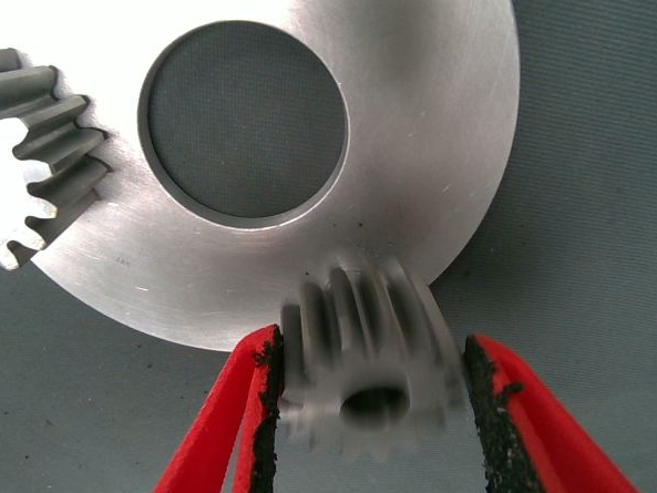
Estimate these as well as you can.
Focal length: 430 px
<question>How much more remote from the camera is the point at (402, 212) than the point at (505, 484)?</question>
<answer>Approximately 46 millimeters</answer>
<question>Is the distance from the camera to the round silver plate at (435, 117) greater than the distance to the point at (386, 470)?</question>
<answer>No</answer>
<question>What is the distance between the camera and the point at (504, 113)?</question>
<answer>Approximately 107 millimeters</answer>
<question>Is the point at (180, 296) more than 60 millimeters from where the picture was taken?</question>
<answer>Yes</answer>
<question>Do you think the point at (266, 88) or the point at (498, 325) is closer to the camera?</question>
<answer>The point at (266, 88)</answer>
